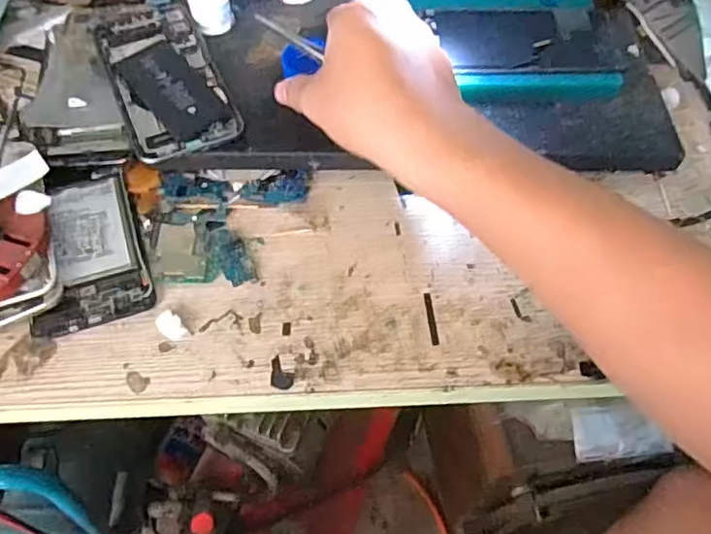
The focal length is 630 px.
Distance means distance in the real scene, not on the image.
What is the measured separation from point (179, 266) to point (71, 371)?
88 mm

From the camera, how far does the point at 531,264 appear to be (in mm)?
319

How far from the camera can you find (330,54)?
0.362 metres

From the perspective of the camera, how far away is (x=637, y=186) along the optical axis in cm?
44.5

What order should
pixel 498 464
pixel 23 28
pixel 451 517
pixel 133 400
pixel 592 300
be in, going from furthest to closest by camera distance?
pixel 451 517, pixel 498 464, pixel 23 28, pixel 133 400, pixel 592 300

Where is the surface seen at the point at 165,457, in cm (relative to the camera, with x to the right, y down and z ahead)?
(-30.8, 30.9, 101.8)

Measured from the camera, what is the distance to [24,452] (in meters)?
0.724

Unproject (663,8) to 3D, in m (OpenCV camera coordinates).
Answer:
(0.252, -0.211, 0.513)

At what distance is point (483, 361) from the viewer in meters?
0.372

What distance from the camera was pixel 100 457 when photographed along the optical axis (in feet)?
2.581

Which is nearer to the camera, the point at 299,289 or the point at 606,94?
the point at 299,289

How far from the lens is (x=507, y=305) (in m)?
0.393

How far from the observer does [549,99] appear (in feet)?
1.473

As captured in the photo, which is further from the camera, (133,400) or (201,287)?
(201,287)

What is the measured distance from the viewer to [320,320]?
385 millimetres

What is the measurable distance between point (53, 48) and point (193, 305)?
0.828 ft

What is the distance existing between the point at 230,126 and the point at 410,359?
0.201 metres

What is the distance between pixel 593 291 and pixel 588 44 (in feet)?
0.817

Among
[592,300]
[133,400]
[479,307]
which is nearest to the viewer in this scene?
[592,300]

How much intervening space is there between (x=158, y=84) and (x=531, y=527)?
681 mm

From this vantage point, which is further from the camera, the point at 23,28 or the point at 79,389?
the point at 23,28

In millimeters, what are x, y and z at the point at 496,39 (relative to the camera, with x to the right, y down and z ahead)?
(106, -172, 476)

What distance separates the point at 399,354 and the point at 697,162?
271 millimetres
